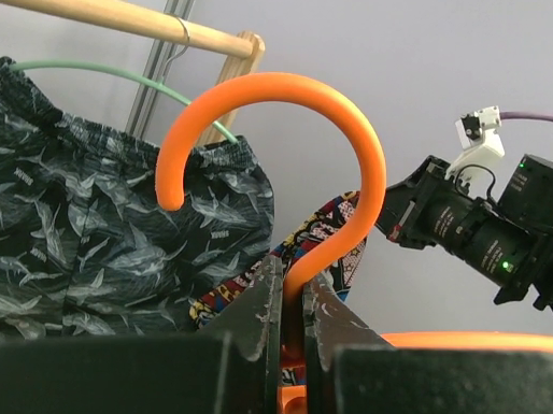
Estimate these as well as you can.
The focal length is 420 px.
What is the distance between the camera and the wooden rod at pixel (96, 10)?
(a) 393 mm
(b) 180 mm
(a)
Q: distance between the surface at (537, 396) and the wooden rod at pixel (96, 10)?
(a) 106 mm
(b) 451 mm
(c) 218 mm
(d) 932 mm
(b)
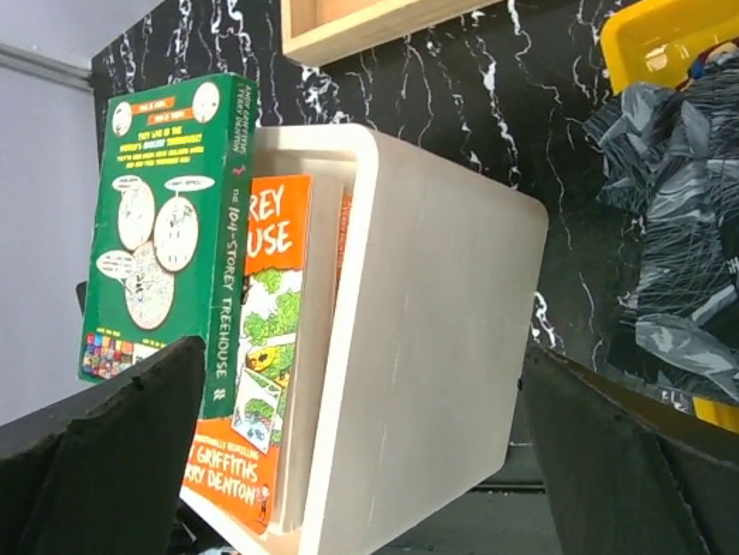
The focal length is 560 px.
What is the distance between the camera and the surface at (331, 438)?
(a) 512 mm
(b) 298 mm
(b)
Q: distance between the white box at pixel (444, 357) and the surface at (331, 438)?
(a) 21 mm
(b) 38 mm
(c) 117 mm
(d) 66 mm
(c)
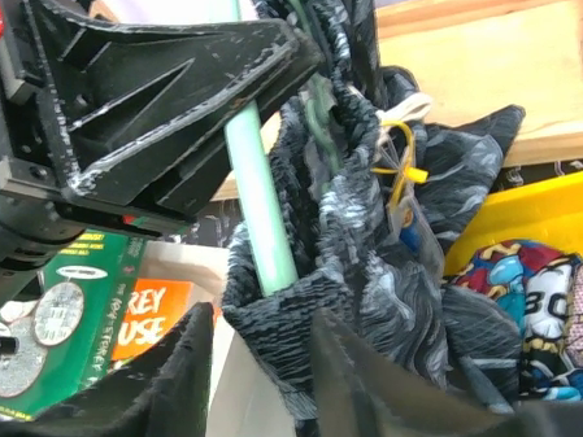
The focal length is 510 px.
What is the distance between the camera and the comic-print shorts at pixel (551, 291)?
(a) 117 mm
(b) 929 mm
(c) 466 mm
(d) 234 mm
(c)
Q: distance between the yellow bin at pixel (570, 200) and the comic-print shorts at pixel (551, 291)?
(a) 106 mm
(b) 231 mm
(a)
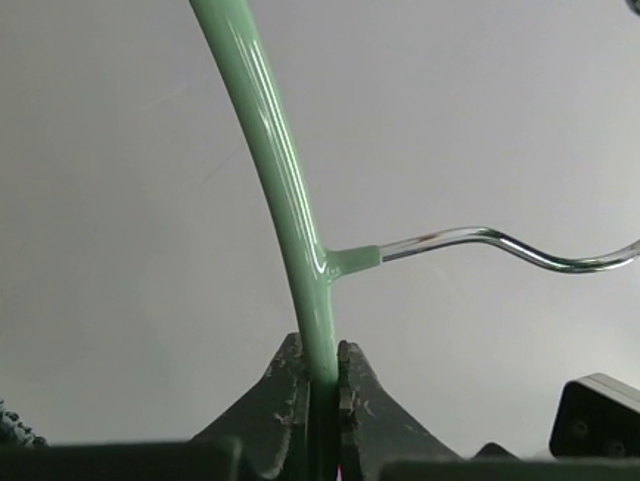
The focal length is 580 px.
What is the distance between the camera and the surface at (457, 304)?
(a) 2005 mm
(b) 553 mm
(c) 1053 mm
(b)
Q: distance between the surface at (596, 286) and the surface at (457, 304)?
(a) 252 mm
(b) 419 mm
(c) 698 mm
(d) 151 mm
(d)
